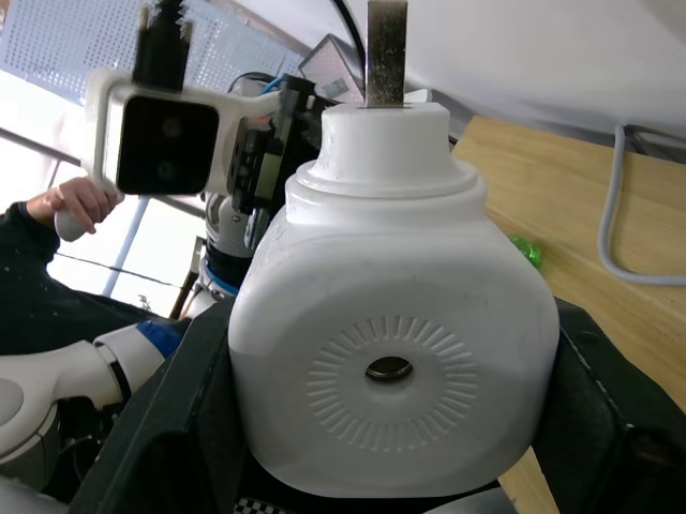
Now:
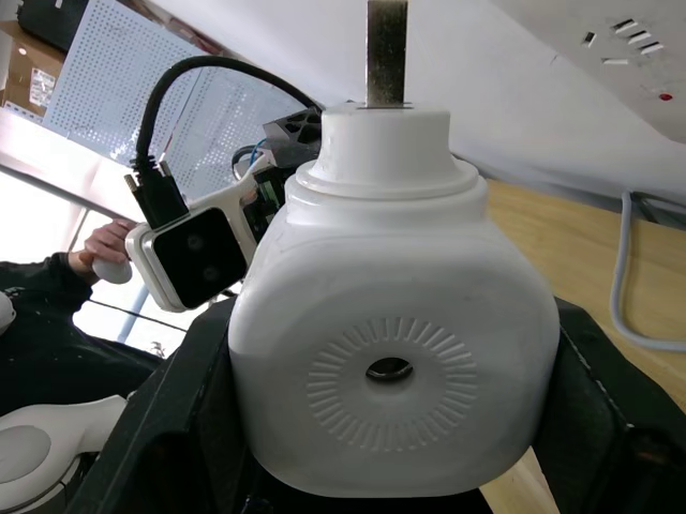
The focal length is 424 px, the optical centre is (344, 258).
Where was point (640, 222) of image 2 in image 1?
[633, 156]
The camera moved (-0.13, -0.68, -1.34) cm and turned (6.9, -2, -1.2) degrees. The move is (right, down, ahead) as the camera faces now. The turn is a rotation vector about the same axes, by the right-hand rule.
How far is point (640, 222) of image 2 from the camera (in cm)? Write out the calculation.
Match in image 1: (633, 156)
Lens distortion: small
Without the rotation = (633, 156) rotated by (-6.9, 2, 1.2) degrees = (650, 213)
Disparity in x = 650 - 640 = 10 px
Pixels from centre = 650 - 344 = 306 px
Depth = (focal length · move right - pixels from centre · move ahead) / disparity = (424 · (-0.13) - 306 · (-1.34)) / 10 = (-55.12 - (-410.04)) / 10 = 354.92 / 10 = 35.5 cm
